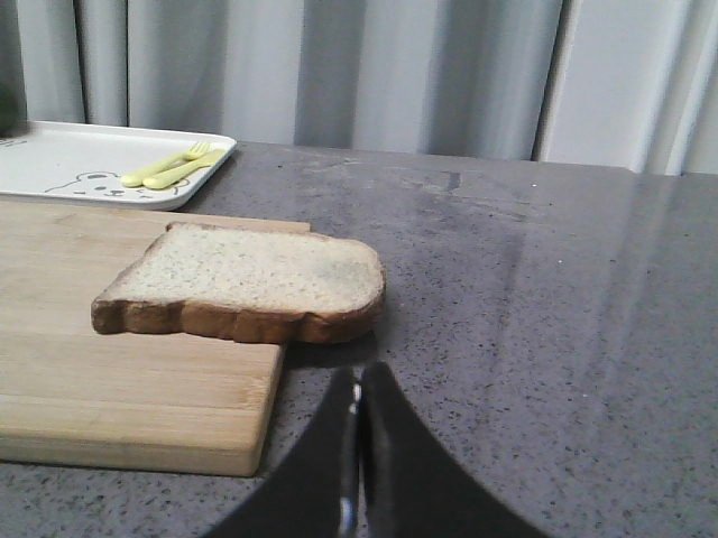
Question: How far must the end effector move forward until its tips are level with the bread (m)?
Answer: 0.165

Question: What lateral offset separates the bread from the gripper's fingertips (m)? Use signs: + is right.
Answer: -0.080

